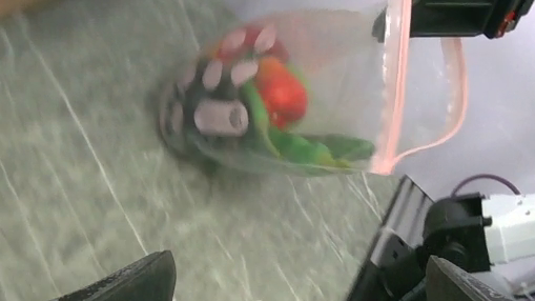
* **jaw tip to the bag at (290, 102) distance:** 0.233 m.
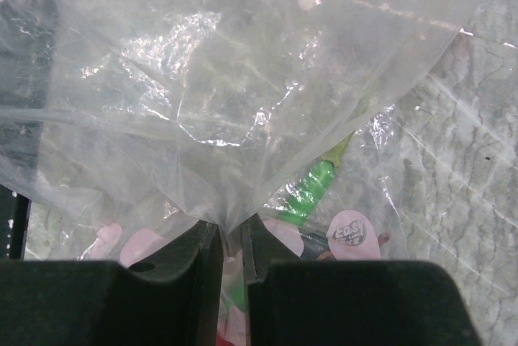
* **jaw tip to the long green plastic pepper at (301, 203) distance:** 0.047 m.
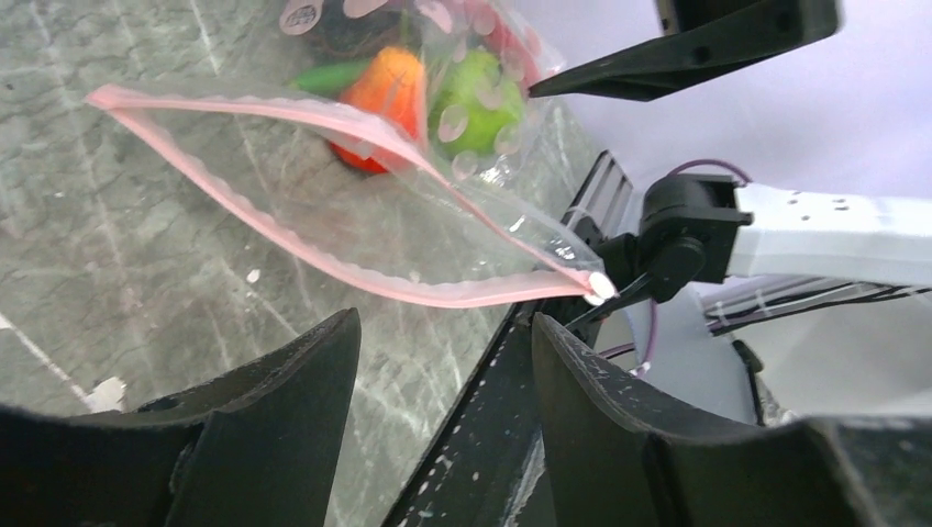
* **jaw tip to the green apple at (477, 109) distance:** 0.214 m.
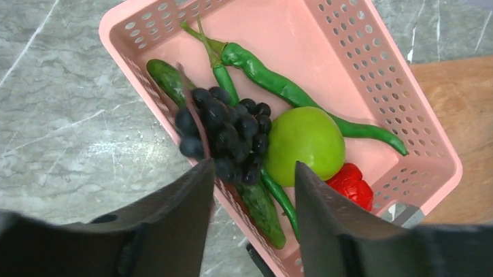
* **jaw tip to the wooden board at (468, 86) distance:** 0.365 m.
